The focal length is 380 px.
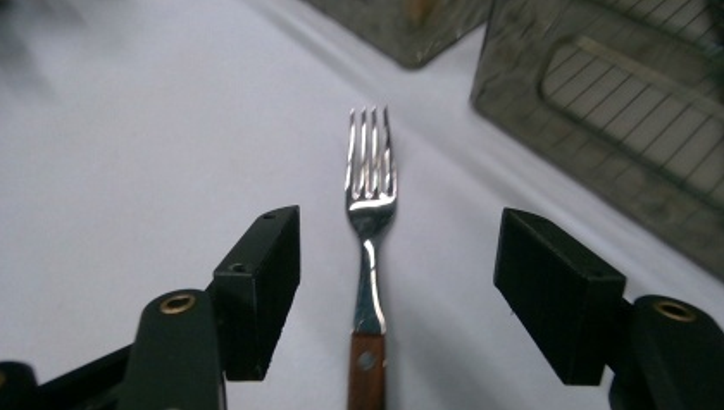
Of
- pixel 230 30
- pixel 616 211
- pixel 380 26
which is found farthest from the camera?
pixel 230 30

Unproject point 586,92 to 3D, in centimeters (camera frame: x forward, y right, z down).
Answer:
(14.0, 8.5, -4.3)

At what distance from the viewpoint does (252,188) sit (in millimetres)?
190

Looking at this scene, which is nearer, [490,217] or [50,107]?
[490,217]

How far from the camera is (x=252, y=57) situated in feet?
0.788

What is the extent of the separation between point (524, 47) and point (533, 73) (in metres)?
0.011

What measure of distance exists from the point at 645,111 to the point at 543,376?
101mm

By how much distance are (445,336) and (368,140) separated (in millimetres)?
104

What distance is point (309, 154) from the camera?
197 mm

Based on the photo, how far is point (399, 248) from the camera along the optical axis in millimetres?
166

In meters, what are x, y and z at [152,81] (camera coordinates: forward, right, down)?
(0.239, -0.135, -0.079)

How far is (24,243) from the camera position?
0.615 feet

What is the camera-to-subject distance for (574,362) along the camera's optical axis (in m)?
0.070

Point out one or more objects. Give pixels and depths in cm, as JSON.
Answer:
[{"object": "fork", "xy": [369, 183], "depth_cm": 18.4}]

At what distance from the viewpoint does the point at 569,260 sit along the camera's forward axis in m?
0.072

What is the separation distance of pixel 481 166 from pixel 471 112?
3.5cm

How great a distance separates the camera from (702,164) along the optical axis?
12.4cm

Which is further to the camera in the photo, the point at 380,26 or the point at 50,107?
the point at 50,107
